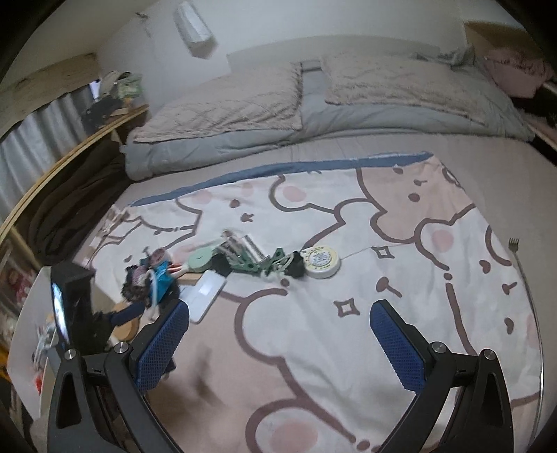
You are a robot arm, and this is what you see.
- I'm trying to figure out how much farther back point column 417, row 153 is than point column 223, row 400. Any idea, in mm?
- Around 274 mm.
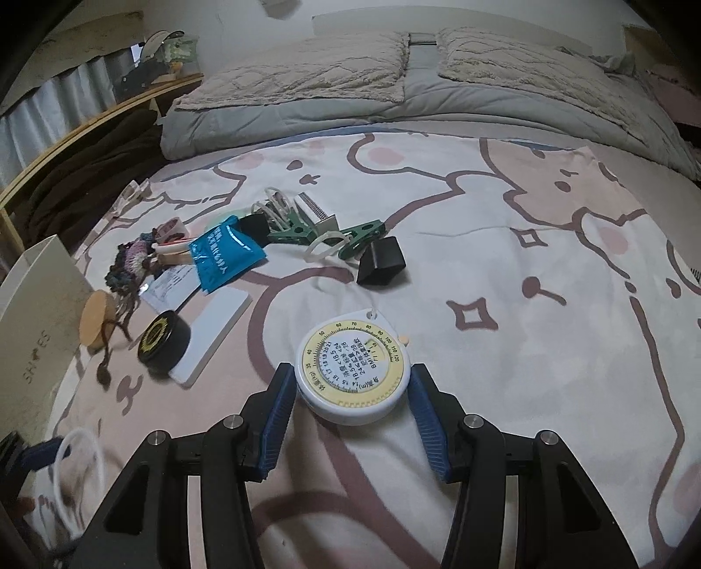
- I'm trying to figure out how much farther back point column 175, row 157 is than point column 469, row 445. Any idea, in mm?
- Around 574 mm.
